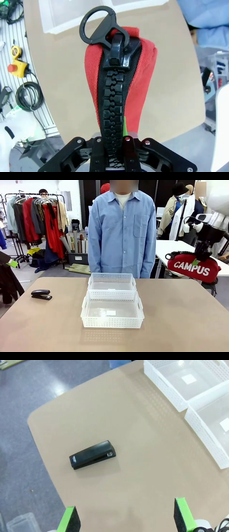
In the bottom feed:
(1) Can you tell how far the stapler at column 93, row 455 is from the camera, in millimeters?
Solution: 430 millimeters.
